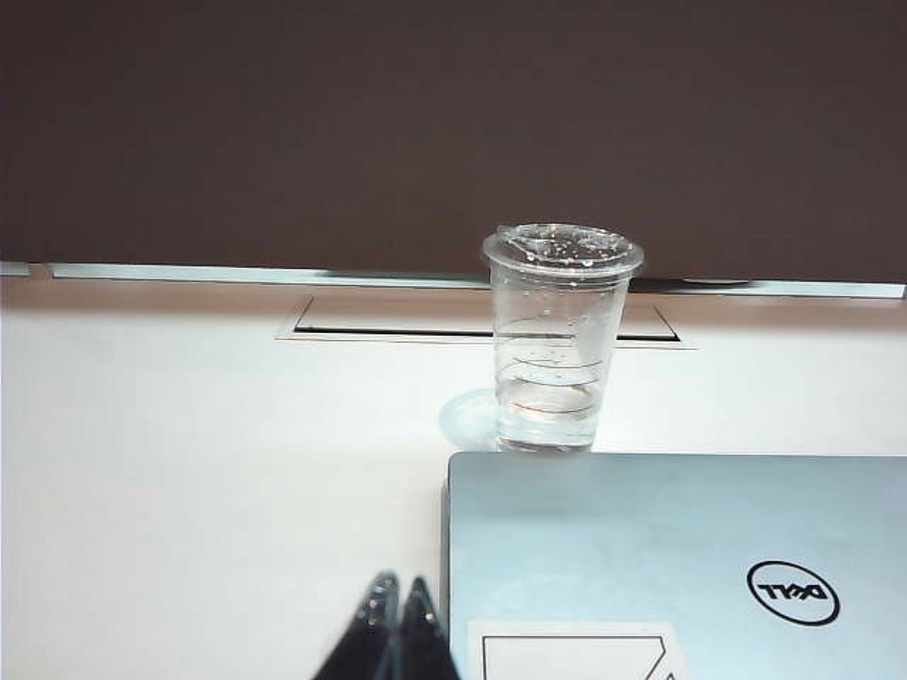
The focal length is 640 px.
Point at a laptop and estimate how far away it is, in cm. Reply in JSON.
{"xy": [767, 560], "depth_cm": 32.4}
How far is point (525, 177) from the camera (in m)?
0.676
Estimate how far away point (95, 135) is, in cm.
65.7
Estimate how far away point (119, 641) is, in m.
0.291
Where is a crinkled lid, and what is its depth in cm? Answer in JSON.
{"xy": [569, 251], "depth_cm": 37.4}
